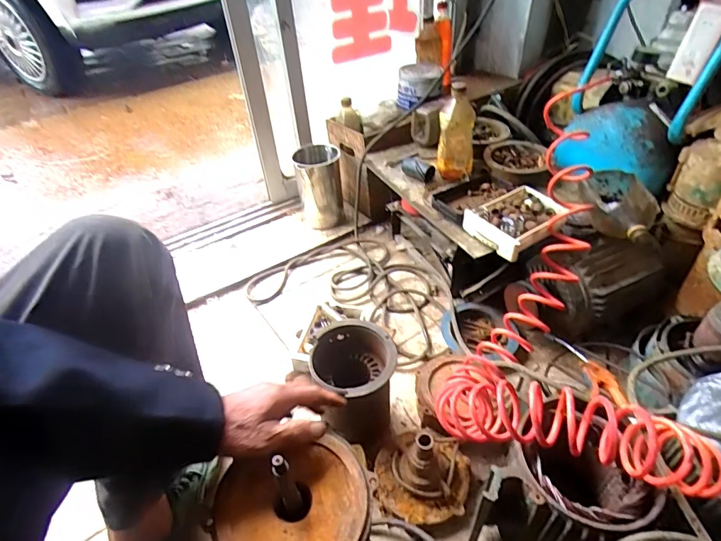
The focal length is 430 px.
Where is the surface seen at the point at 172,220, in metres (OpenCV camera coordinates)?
(-0.580, -0.154, 1.335)

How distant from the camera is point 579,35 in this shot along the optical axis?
134.7 centimetres

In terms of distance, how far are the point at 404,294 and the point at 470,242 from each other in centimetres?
26.0

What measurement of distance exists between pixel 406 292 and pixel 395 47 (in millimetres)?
711

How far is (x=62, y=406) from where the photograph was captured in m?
0.357

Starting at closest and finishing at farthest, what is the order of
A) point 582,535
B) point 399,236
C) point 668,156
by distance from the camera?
point 582,535
point 668,156
point 399,236

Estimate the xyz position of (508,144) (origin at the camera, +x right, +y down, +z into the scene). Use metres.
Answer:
(0.359, -0.306, 1.054)

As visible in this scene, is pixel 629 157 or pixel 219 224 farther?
pixel 219 224

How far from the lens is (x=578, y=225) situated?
2.900 ft

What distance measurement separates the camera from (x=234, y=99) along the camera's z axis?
173.5cm

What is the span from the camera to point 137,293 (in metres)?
0.476

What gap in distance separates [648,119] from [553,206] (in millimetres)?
295

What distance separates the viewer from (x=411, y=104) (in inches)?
46.51

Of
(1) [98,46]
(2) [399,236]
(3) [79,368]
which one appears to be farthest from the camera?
(1) [98,46]

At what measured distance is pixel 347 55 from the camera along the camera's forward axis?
1.200m

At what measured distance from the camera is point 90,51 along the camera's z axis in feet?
6.114

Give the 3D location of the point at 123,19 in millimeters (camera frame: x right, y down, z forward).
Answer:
(-822, -871, 1507)

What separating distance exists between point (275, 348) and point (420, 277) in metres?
0.408

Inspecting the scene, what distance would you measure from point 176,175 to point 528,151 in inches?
41.78

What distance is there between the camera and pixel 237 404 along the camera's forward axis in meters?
0.438

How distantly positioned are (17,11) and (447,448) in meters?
2.477

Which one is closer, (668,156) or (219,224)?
(668,156)
